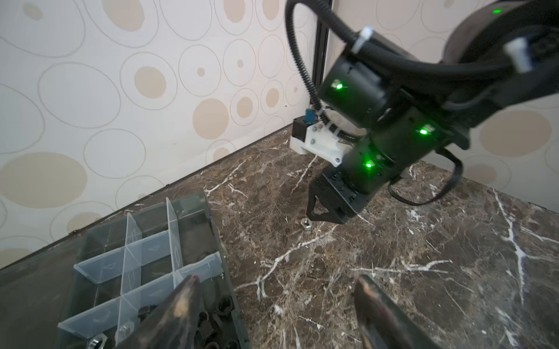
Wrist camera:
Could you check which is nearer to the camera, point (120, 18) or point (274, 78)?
point (120, 18)
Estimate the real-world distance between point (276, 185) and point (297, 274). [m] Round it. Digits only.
0.21
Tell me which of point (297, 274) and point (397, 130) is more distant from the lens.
point (297, 274)
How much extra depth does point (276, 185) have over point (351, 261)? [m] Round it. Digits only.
0.14
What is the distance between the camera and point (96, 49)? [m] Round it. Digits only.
0.33
